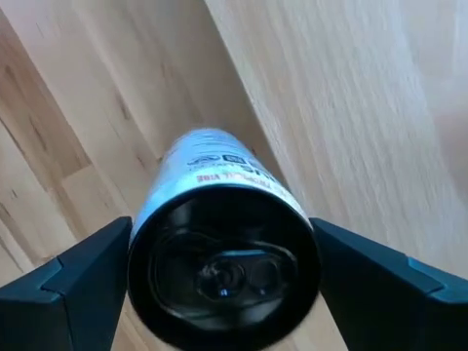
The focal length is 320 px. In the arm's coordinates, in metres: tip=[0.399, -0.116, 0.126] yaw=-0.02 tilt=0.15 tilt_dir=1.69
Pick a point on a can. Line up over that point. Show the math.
Can: pixel (224, 267)
Spot straight below the gripper: (227, 230)
Gap right in the picture: about -0.003 m
Gap up in the picture: about -0.002 m
Picture right, in the arm's axes = (cos(yaw), sin(yaw)) = (cos(-0.02), sin(-0.02)) = (1.000, -0.020)
Picture up, in the arm's axes = (-sin(yaw), cos(yaw)) = (0.020, 1.000)
Move = gap right * picture right + gap up * picture up = -0.003 * (1.000, -0.020) + (-0.002) * (0.020, 1.000) = (-0.003, -0.002) m
Target = tip + move = (0.399, -0.116) + (-0.003, -0.002) = (0.396, -0.118) m
Distance to move = sqrt((-0.003)^2 + (-0.002)^2) = 0.004 m
Already lined up (within 0.02 m)? 0.004 < 0.02, so yes
